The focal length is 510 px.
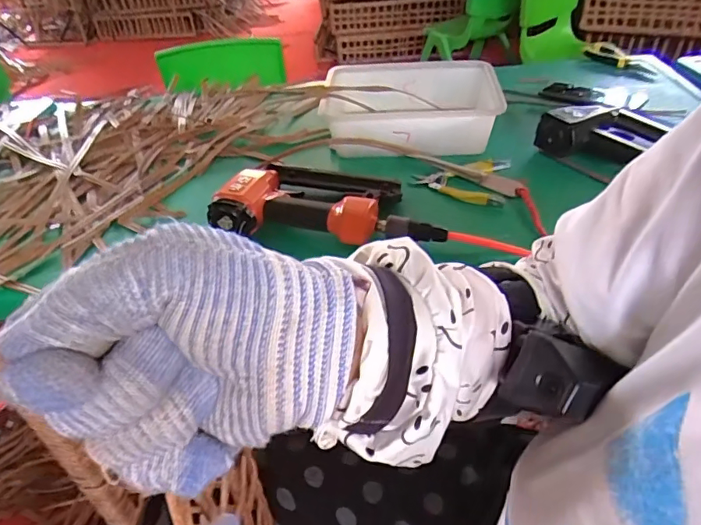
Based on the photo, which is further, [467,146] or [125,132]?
[125,132]

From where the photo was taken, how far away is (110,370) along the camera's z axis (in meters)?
0.146

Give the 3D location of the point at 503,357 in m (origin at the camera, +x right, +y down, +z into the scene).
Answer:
(0.071, 0.045, 0.238)

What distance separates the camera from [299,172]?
735 mm

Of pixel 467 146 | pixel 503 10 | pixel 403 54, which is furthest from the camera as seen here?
pixel 403 54

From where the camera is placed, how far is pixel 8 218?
2.429 ft

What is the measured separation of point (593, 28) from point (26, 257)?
1.773 m

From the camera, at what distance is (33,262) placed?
655 mm

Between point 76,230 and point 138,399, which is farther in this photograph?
point 76,230

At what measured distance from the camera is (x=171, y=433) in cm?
15.7

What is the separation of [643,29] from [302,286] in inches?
75.42

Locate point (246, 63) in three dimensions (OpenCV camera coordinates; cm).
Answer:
(-24.4, -46.9, 120.1)

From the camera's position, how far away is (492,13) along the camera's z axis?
5.831 feet

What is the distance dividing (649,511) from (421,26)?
2.446 metres

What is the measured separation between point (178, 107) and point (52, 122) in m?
0.237

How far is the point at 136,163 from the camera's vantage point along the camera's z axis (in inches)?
33.10

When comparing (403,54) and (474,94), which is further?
(403,54)

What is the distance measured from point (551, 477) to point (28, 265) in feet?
2.184

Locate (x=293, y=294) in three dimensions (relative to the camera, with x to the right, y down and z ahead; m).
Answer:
(-0.018, 0.010, 0.162)

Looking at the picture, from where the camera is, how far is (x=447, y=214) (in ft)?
2.215

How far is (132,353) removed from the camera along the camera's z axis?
0.491 ft

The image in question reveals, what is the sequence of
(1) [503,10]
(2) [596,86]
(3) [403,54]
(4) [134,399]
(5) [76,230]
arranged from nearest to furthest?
(4) [134,399] < (5) [76,230] < (2) [596,86] < (1) [503,10] < (3) [403,54]

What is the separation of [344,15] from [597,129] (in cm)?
204.4
